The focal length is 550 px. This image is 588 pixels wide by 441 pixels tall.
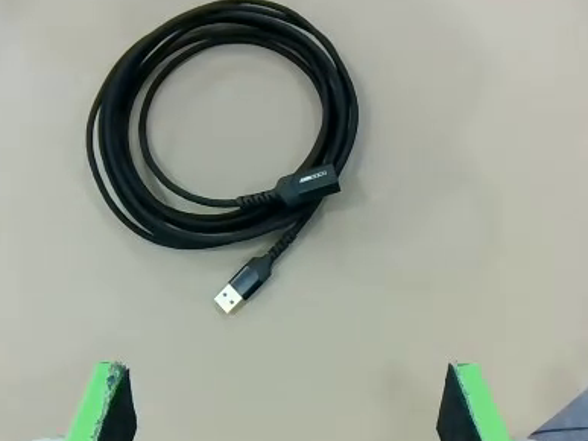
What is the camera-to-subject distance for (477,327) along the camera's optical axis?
293 millimetres

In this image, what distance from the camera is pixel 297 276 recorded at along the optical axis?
1.001 ft

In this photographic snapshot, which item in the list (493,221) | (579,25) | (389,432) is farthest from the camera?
(579,25)

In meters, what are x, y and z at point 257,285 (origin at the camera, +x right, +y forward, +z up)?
(-0.020, 0.299, -0.035)

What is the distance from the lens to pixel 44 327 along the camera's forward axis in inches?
12.11

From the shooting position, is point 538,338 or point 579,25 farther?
point 579,25

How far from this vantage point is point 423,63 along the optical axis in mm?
327

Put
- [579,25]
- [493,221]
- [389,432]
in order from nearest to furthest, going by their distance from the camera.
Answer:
1. [389,432]
2. [493,221]
3. [579,25]

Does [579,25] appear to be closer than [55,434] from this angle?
No

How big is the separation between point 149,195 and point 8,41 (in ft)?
0.585

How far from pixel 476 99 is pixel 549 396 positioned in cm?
18.0

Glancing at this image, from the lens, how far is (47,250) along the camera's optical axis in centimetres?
31.7

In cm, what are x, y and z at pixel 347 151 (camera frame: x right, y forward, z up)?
(3.0, 30.6, 3.9)

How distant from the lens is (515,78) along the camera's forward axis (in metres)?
0.321

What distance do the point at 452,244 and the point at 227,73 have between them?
169 millimetres

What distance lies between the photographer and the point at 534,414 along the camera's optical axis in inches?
11.05

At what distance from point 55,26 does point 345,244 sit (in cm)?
25.4

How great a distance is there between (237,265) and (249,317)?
1.18 inches

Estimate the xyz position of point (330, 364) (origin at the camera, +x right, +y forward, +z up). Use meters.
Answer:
(0.020, 0.294, -0.078)

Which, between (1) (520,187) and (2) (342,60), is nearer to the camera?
(1) (520,187)

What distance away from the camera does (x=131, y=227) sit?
1.017 ft

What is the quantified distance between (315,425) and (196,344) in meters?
0.080

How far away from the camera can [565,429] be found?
1.075 m
